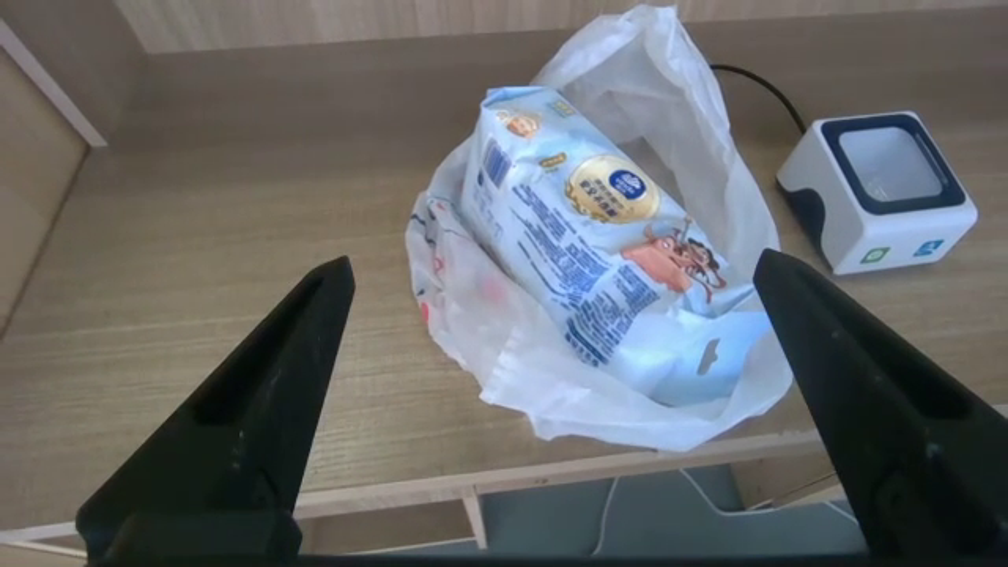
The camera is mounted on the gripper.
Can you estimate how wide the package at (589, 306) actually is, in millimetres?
230 mm
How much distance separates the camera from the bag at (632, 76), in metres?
0.420 m
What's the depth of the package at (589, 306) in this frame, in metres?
0.292 m
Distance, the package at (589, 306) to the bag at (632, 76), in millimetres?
234 mm
